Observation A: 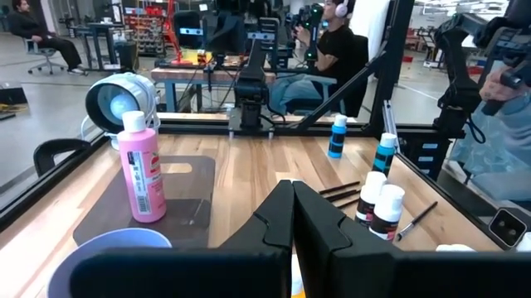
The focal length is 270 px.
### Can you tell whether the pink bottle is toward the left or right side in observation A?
left

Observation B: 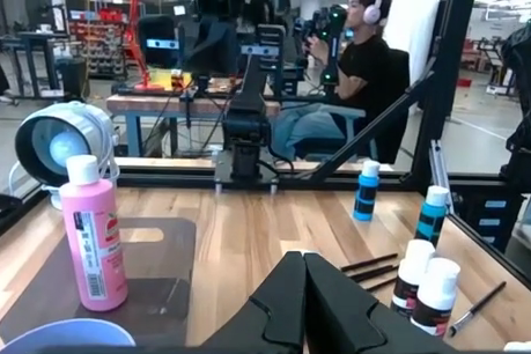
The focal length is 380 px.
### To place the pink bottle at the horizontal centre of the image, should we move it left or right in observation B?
right

